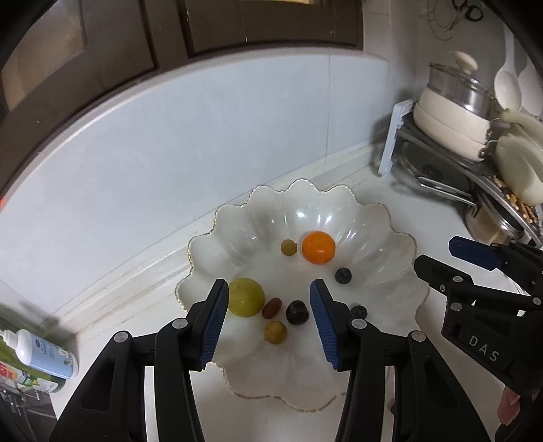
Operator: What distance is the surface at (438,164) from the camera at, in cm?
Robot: The surface at (438,164) sits about 35.7 cm away.
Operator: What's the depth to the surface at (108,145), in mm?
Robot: 147 mm.
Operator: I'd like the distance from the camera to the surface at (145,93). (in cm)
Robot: Depth: 13.9 cm.
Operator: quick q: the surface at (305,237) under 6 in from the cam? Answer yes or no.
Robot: No.
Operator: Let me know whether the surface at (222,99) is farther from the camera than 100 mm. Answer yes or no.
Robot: Yes.
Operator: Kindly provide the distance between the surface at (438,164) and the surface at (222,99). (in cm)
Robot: Close to 48.3 cm.
